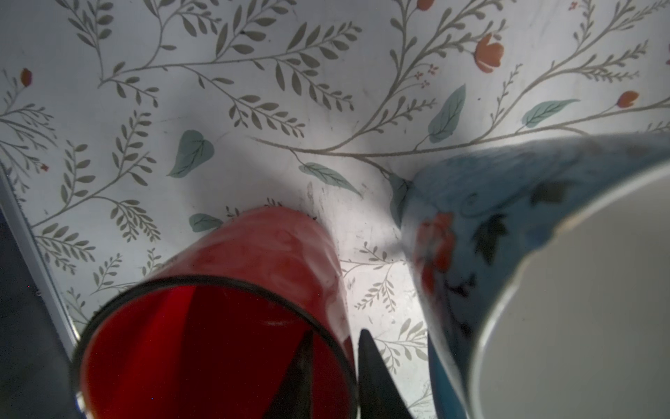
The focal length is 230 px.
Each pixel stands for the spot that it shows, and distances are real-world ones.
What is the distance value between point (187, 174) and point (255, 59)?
0.072 m

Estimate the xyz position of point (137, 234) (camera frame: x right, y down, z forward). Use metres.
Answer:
(-0.125, 0.015, 0.148)

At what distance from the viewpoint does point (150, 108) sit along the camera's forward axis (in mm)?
130

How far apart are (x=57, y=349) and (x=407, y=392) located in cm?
26.6

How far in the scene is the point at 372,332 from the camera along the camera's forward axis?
170 millimetres

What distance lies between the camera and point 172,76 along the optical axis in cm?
12.6

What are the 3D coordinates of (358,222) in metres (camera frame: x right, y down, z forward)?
(0.015, 0.008, 0.149)

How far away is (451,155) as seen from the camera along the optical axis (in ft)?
0.455

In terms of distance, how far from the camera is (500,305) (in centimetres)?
4.3

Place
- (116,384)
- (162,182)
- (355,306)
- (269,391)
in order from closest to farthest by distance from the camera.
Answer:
(116,384)
(269,391)
(162,182)
(355,306)

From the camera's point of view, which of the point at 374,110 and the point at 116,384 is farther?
the point at 374,110

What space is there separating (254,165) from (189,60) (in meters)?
0.059

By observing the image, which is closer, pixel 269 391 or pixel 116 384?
pixel 116 384

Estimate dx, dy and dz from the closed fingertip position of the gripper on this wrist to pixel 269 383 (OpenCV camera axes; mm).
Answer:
(-34, 34, 27)

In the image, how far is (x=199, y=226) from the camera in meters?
0.148

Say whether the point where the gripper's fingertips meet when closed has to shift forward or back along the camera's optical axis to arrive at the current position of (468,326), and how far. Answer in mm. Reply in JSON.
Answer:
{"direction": "back", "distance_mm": 46}

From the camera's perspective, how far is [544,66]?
0.416ft

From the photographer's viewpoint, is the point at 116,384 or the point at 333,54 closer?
the point at 116,384

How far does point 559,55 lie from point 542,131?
0.120ft

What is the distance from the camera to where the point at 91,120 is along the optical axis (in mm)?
131

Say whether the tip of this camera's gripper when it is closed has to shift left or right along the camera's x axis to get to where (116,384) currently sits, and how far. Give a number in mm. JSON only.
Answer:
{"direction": "left", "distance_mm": 75}

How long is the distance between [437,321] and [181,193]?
0.489 feet

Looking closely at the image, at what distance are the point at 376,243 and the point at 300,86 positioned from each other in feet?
0.322

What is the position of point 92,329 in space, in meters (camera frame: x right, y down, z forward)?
(-0.069, 0.032, 0.066)

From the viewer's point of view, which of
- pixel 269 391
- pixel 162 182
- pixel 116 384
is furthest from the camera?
pixel 162 182

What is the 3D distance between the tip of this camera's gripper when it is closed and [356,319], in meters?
0.077

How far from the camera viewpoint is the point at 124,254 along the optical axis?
152 mm
